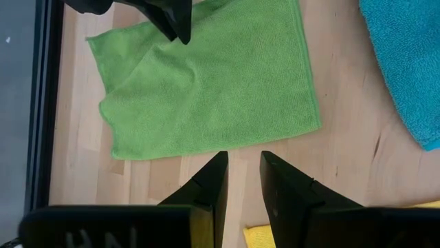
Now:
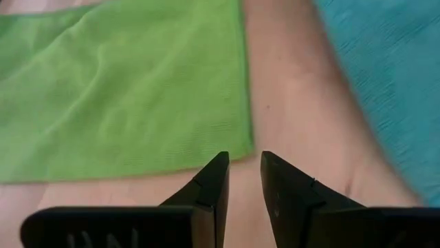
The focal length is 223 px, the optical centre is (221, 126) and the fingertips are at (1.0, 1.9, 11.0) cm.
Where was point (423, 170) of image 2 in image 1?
[425, 133]
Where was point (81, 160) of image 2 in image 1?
[204, 139]
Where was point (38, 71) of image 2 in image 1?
[143, 78]
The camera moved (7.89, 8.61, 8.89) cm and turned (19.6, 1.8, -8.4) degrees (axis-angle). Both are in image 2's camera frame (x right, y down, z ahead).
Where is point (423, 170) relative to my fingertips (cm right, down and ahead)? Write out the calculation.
Match in image 1: (425, 133)
Lens distortion: small
With the camera's turn undone = (425, 133) rotated by (-19.6, -1.8, 8.4) degrees = (422, 244)
Shift in y = 244 - 170 = 74 px
Pixels from centre = 244 - 126 = 118 px
Depth = (focal length * move down - pixels from centre * move ahead) / shift = (223 * 8.61 - 118 * 8.89) / 74 = (1920.03 - 1049.02) / 74 = 871.01 / 74 = 11.8 cm
Right of the camera = (x - centre x) * depth / focal length = (423 - 221) * 11.8 / 223 = 10.7 cm
Down from the camera = (y - centre y) * depth / focal length = (170 - 126) * 11.8 / 223 = 2.3 cm
Offset = (right, down, depth) - fingertips = (10.7, 2.3, 11.8) - (1.0, 1.9, 11.0) = (9.7, 0.4, 0.8) cm
Would closing now pinch that exact spot? no
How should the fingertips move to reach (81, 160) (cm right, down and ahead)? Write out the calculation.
Match in image 1: (204, 139)
Lens distortion: small
With the camera's turn undone = (204, 139) rotated by (-19.6, -1.8, 8.4) degrees = (187, 217)
Shift in x = 187 - 81 = 106 px
Pixels from centre = 187 - 221 = -34 px
Depth = (focal length * move right - pixels from centre * move ahead) / shift = (223 * 7.89 - (-34) * 8.89) / 106 = (1759.47 - (-302.26)) / 106 = 2061.73 / 106 = 19.5 cm
Right of the camera = (x - centre x) * depth / focal length = (81 - 221) * 19.5 / 223 = -12.2 cm
Down from the camera = (y - centre y) * depth / focal length = (160 - 126) * 19.5 / 223 = 3.0 cm
Offset = (right, down, depth) - fingertips = (-12.2, 3.0, 19.5) - (1.0, 1.9, 11.0) = (-13.2, 1.1, 8.5) cm
Would closing now pinch that exact spot? no
